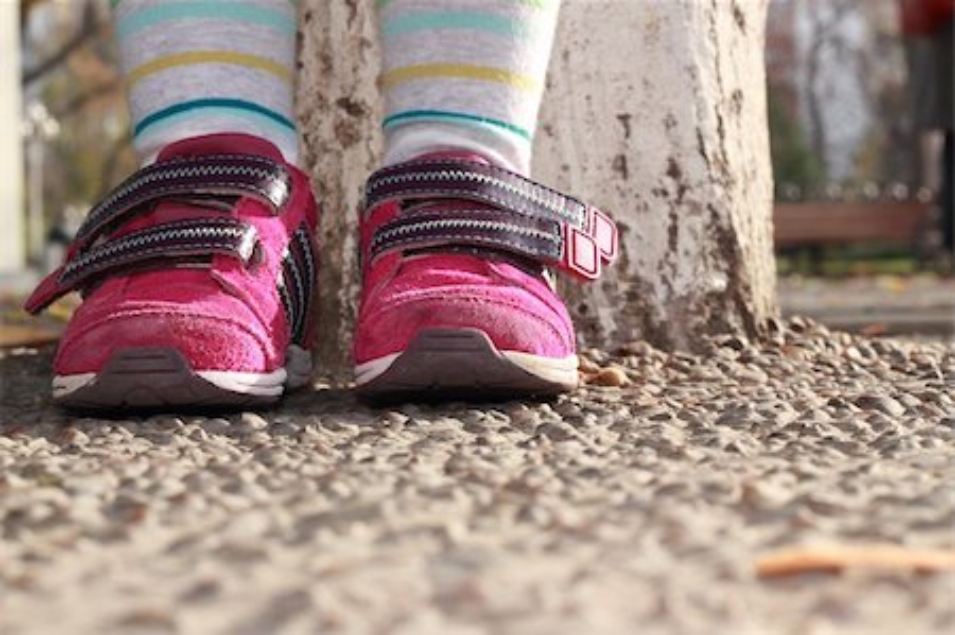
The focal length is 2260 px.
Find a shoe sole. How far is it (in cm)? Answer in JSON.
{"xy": [175, 383], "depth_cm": 64.2}
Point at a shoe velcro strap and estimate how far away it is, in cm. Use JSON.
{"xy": [489, 215], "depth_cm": 67.2}
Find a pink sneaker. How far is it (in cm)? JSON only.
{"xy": [192, 283], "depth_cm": 66.0}
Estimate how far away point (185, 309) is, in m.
0.650
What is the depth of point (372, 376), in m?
0.654
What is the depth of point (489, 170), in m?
0.677
